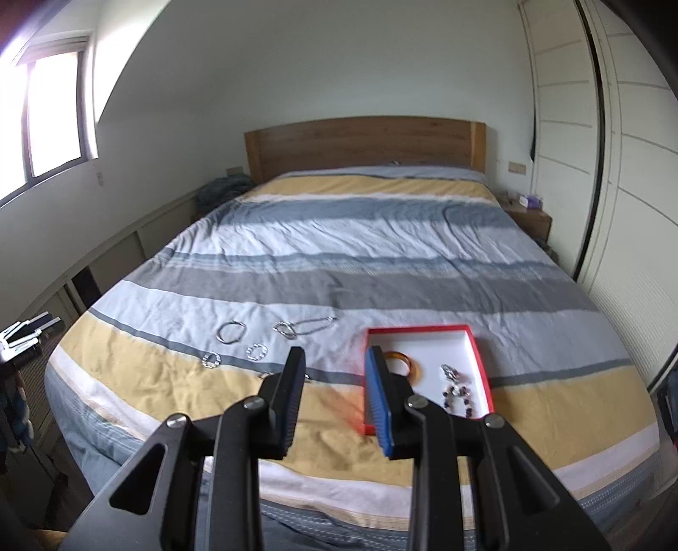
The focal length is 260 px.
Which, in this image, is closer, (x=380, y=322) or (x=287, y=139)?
(x=380, y=322)

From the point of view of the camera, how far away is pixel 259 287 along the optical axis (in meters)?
0.708

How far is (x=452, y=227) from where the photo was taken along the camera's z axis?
3.198ft

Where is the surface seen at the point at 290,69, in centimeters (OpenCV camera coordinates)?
(-34.2, -165.9, 146.3)

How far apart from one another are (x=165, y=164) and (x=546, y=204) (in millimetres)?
2867

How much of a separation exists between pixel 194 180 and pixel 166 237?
0.562 m

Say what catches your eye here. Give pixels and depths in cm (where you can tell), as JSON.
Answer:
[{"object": "amber bangle", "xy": [404, 358]}, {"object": "box", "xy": [474, 352], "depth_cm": 41.5}, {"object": "chain", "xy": [303, 327]}]

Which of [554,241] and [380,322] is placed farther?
[554,241]

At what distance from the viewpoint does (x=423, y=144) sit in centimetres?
159.1

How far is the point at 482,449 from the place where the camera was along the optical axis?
0.185 ft

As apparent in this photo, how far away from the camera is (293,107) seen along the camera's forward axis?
1.641m

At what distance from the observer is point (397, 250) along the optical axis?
0.821m

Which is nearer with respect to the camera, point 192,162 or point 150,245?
point 150,245

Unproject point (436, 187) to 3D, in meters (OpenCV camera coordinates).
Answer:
(0.594, -0.574, 1.374)

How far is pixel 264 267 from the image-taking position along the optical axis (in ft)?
2.648

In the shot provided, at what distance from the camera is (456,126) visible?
1.461 meters

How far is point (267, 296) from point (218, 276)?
244 millimetres

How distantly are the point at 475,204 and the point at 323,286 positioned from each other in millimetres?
1044
